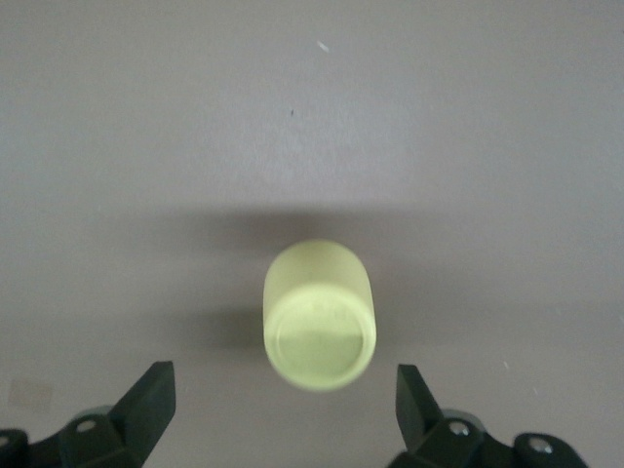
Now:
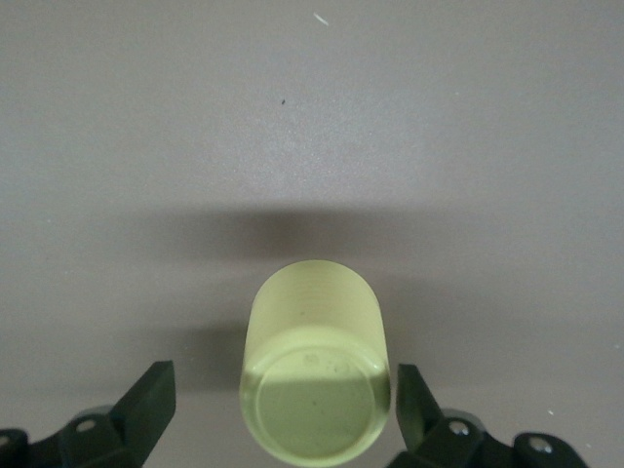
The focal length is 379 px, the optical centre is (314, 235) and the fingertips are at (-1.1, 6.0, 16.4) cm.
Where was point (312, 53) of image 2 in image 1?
[316, 73]
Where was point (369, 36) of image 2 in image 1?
[361, 60]
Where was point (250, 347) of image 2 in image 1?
[266, 308]
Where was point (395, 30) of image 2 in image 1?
[383, 56]
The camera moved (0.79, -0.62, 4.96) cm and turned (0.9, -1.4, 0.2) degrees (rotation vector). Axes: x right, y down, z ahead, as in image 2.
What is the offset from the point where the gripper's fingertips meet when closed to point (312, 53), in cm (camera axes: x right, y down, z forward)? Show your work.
Match in image 1: (316, 73)
Lens distortion: small
Corrected for the turn = (316, 73) rotated by (-0.9, 1.4, -0.2) degrees = (325, 80)
Disparity in y = 80 - 53 = 27 px
Pixels from centre = 80 - 235 = -155 px
Depth = (focal length · move down - pixels from centre · move ahead) / disparity = (379 · (-0.62) - (-155) · 4.96) / 27 = (-234.98 - (-768.8)) / 27 = 533.82 / 27 = 19.8 cm
Right of the camera = (x - centre x) · depth / focal length = (312 - 314) · 19.8 / 379 = -0.1 cm
Down from the camera = (y - centre y) · depth / focal length = (53 - 235) · 19.8 / 379 = -9.5 cm
From the fingertips = (right, down, depth) - fingertips = (-0.1, -9.5, 19.8) - (-1.1, 6.0, 16.4) = (1.0, -15.5, 3.4) cm
Would closing now pinch that exact spot? no
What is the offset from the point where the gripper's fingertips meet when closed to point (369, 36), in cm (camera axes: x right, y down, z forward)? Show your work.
Match in image 1: (361, 60)
Lens distortion: small
Corrected for the turn = (361, 60) rotated by (-0.9, 1.4, -0.2) degrees = (369, 66)
Disparity in y = 66 - 36 = 30 px
Pixels from centre = 66 - 235 = -169 px
Depth = (focal length · move down - pixels from centre · move ahead) / disparity = (379 · (-0.62) - (-169) · 4.96) / 30 = (-234.98 - (-838.24)) / 30 = 603.26 / 30 = 20.1 cm
Right of the camera = (x - centre x) · depth / focal length = (369 - 314) · 20.1 / 379 = 2.9 cm
Down from the camera = (y - centre y) · depth / focal length = (36 - 235) · 20.1 / 379 = -10.6 cm
From the fingertips = (right, down, depth) - fingertips = (2.9, -10.6, 20.1) - (-1.1, 6.0, 16.4) = (4.0, -16.6, 3.7) cm
Would closing now pinch that exact spot? no
